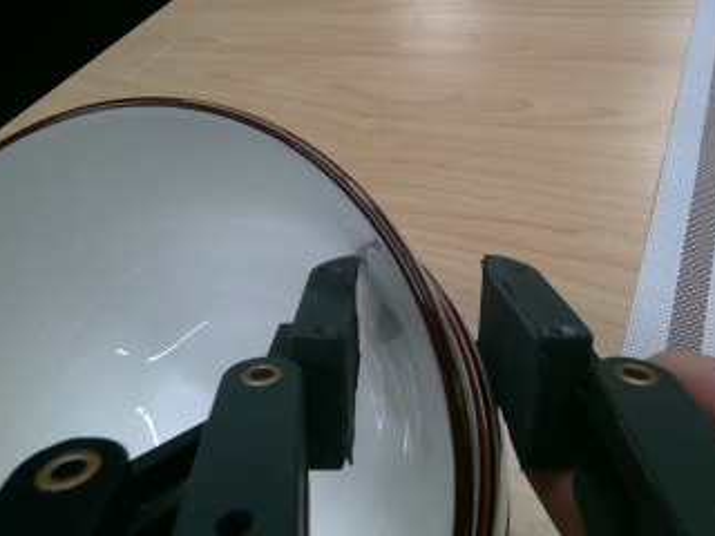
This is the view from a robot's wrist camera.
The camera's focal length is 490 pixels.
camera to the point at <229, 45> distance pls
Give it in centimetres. Approx. 43.6 centimetres
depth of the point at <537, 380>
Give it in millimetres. Approx. 73 millimetres
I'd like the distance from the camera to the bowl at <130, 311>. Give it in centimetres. Approx. 18.8 centimetres
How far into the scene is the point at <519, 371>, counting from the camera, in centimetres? Approx. 7.9 centimetres
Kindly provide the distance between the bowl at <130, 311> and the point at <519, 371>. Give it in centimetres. Approx. 15.7 centimetres
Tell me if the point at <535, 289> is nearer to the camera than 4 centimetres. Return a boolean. False
